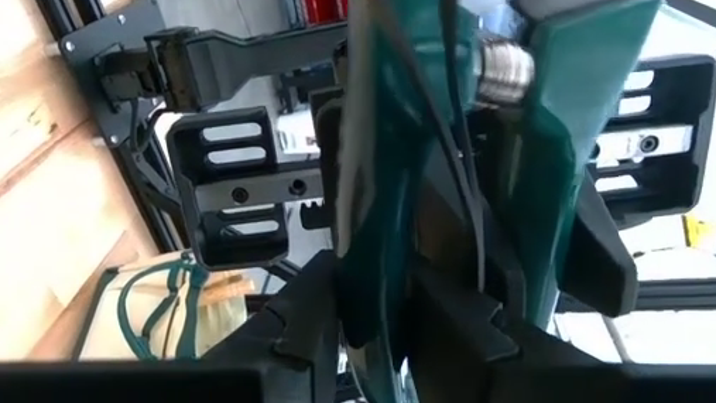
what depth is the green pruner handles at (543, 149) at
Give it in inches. 3.3 in.
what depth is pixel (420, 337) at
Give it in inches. 3.4 in.
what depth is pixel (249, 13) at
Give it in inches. 131.4 in.
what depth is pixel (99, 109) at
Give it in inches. 18.8 in.
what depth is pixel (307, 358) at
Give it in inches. 2.4 in.
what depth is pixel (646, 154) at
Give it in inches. 6.5 in.
